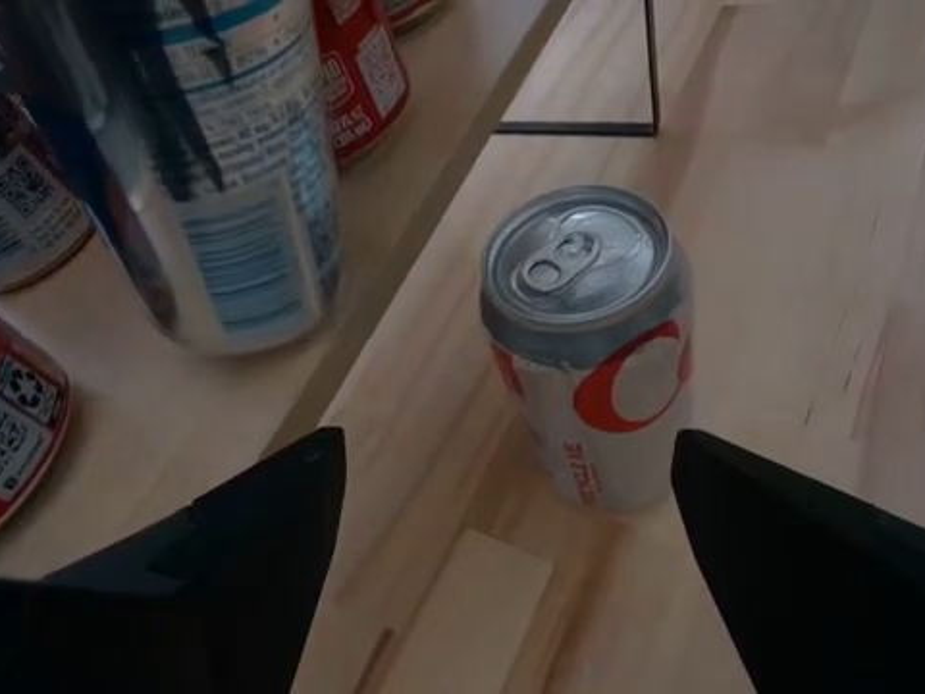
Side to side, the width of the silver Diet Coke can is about 6.0cm.
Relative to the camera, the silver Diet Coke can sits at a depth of 17.0cm.
